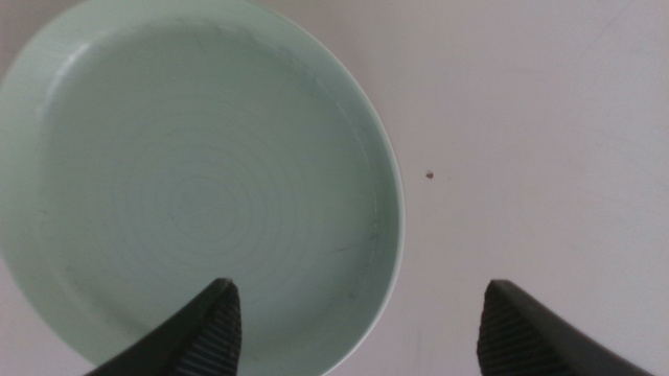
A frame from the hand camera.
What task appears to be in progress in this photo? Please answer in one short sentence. A gripper appears to be reaching for or handling a shallow dish.
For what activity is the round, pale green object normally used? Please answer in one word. Eating
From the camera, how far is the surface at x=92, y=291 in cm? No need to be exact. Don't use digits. Twenty-three centimetres.
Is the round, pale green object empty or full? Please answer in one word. Empty
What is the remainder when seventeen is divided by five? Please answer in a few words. The remainder is two.
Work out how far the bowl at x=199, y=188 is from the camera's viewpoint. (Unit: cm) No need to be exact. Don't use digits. Twenty-two centimetres.
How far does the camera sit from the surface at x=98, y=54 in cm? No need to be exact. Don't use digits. Twenty-one centimetres.
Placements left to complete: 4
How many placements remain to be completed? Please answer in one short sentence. There are 4 placements left to complete.
